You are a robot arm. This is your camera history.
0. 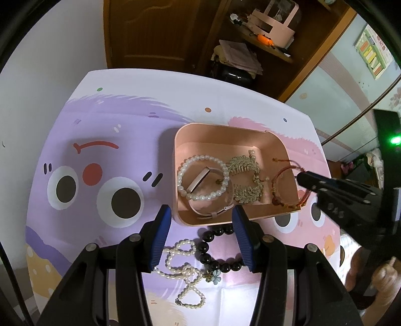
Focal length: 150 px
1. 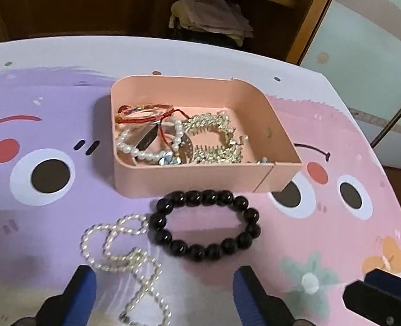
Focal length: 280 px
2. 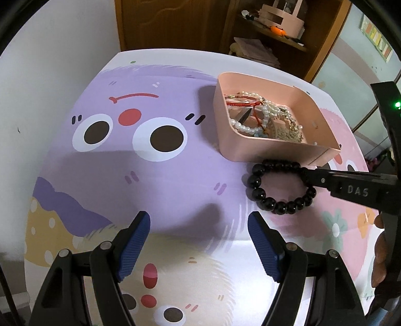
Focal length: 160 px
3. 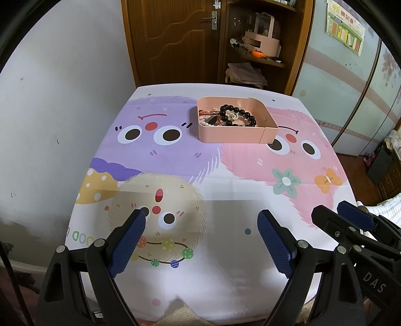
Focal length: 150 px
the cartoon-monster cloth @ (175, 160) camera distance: 30.5 cm.
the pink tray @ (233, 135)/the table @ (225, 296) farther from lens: The pink tray.
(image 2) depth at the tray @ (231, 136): 15.4 cm.
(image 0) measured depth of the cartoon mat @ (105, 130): 20.8 cm.
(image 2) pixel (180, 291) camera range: 11.0 cm.
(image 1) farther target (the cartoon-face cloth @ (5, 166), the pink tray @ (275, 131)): The pink tray.
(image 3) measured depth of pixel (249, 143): 33.5 cm.
